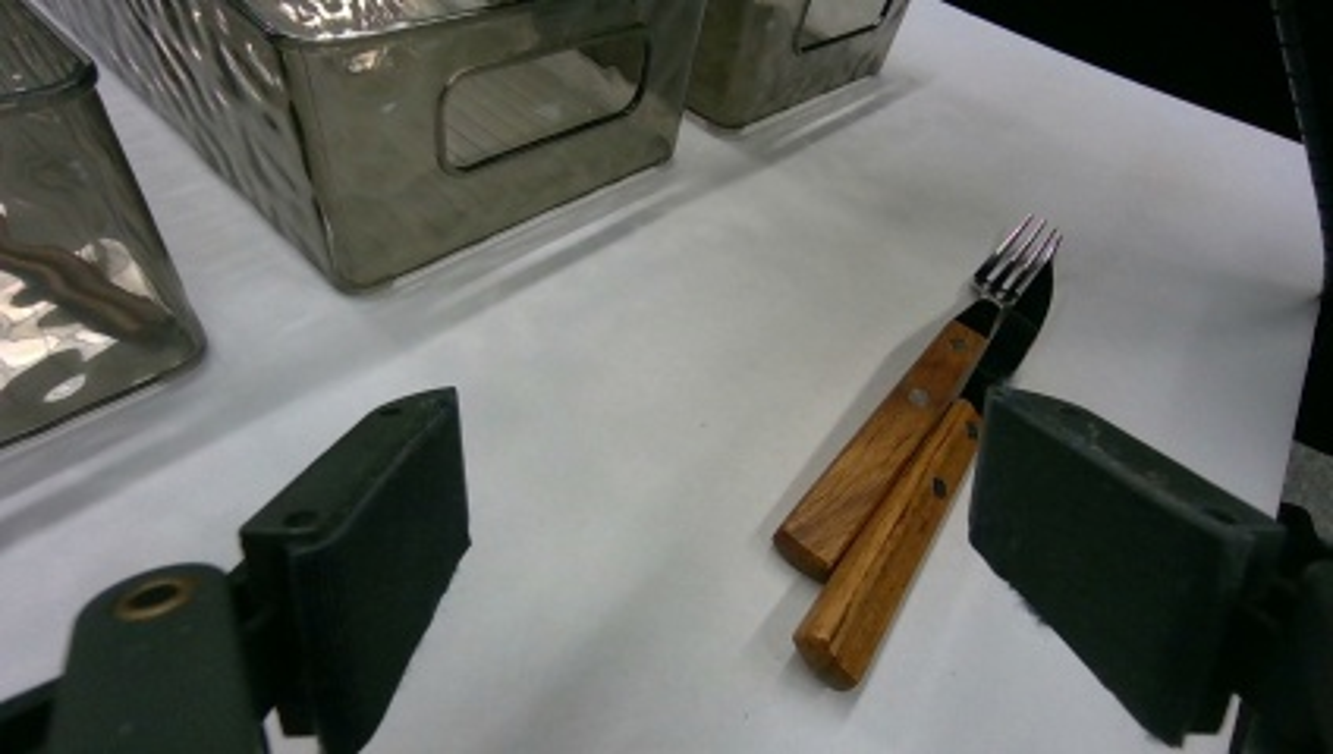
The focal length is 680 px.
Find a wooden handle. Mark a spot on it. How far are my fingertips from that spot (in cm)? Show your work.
Where the fingertips would meet: pixel (724, 423), depth ≈ 11.4 cm
Wooden handle: pixel (853, 611), depth ≈ 14.7 cm
Ahead = object depth - fingertip depth = 14.7 - 11.4 = 3.3 cm
Right of the fingertips ≈ 3.1 cm
Down from the fingertips ≈ 4.3 cm
Total distance = sqrt(ahead^2 + right^2 + down^2) = sqrt(3.3^2 + 3.1^2 + 4.3^2) = 6.2 cm
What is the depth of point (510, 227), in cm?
23.8
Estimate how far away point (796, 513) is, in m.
0.17
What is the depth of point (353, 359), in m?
0.19
